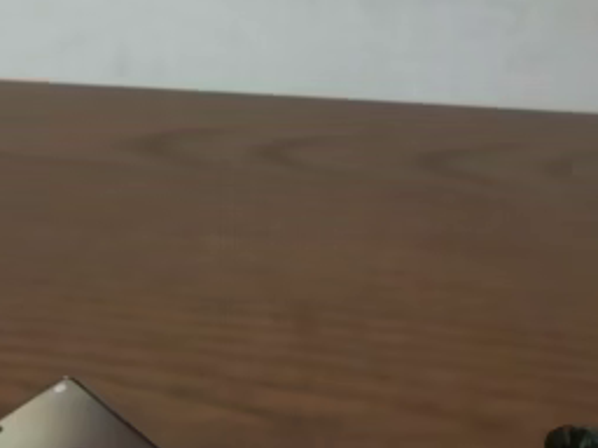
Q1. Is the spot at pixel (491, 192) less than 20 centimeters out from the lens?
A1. no

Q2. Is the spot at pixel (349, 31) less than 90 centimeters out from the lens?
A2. yes

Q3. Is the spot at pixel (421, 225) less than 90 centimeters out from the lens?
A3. yes

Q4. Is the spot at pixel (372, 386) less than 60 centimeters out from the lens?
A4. yes

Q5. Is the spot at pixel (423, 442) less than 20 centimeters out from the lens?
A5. no

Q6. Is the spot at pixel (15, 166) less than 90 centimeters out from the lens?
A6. yes

